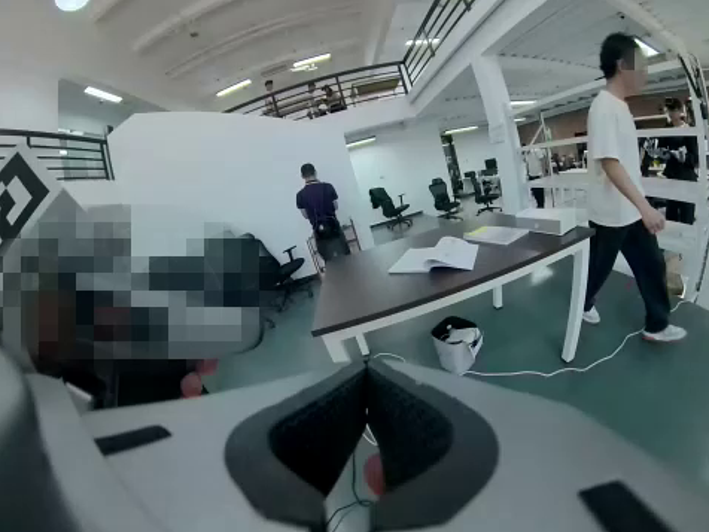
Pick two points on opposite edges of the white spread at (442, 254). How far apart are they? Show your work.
Real span ≈ 35.3 cm
Edge pixels: (401, 257), (477, 252)
Apparent span = √((477 - 401)² + (257 - 252)²) = 76 px
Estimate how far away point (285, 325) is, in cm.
243.0
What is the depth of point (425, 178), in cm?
576.2
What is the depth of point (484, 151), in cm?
552.7
